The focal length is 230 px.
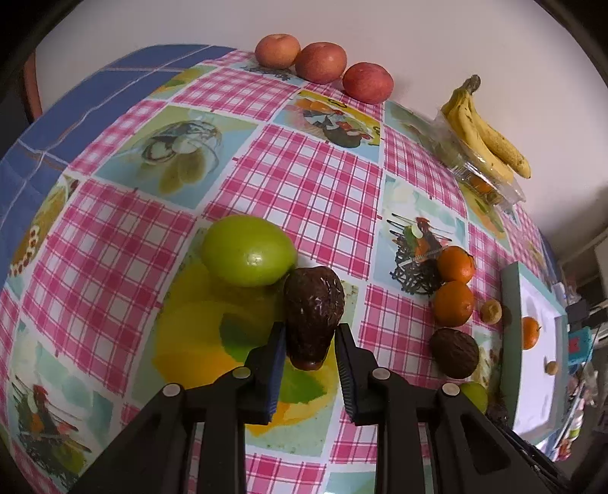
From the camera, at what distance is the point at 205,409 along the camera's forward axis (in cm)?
6.2

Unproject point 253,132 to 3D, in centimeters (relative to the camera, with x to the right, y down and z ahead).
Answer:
(-5.0, -12.4, 18.6)

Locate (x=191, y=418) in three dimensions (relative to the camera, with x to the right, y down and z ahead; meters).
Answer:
(-0.040, 0.052, 0.060)

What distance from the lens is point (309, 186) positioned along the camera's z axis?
7.05 inches

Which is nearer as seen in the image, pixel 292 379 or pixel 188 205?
pixel 292 379

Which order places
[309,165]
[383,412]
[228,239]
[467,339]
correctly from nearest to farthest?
[383,412] → [228,239] → [467,339] → [309,165]

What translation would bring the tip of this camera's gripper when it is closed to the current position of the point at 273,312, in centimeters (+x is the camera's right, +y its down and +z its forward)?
(-2.0, -0.8, 0.3)

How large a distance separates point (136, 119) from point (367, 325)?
0.295 m

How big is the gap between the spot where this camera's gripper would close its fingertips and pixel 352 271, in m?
0.053

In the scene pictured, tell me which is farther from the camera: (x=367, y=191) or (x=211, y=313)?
(x=367, y=191)

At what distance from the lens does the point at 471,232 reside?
227mm

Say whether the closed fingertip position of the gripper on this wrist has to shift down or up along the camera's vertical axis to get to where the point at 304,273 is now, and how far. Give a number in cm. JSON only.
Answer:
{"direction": "up", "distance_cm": 3.1}

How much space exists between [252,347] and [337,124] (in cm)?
23.6

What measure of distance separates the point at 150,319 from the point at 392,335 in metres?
0.155

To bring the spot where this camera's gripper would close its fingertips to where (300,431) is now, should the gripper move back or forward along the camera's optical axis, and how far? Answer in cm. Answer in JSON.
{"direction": "back", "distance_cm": 2.2}

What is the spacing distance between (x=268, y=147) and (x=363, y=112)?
181 millimetres

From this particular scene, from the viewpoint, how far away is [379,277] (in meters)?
0.166

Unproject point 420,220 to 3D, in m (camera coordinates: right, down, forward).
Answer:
(0.110, -0.045, 0.205)

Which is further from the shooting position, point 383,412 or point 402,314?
point 402,314

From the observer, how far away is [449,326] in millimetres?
154

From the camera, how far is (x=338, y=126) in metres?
0.223

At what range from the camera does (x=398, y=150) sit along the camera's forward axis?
242 millimetres

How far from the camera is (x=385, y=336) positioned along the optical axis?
0.149 meters

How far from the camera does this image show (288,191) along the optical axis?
171 millimetres

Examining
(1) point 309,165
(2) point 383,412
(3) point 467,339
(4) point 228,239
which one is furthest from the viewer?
(1) point 309,165

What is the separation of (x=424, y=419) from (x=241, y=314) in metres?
0.106

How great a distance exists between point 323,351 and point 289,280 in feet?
0.136
